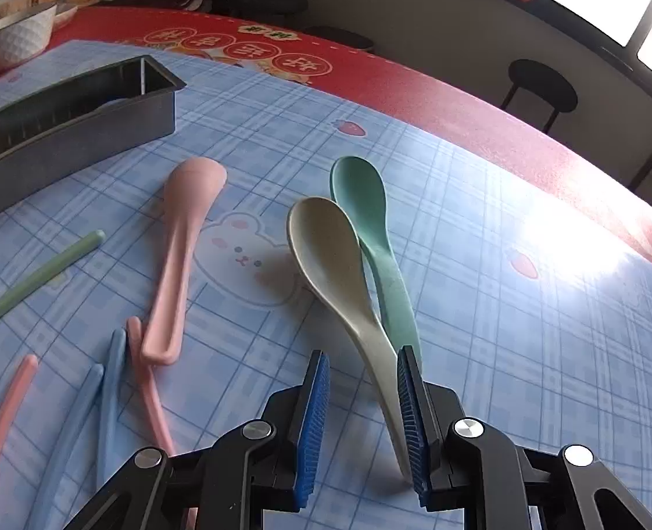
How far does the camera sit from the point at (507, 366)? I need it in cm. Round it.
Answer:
17 centimeters
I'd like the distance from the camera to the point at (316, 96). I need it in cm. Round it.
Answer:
33 centimeters
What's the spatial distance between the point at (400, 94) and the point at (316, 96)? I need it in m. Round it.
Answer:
0.11 meters
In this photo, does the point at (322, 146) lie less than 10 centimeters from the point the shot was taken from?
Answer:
no
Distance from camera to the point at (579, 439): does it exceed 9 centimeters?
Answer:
yes
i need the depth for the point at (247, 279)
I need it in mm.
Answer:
177 millimeters
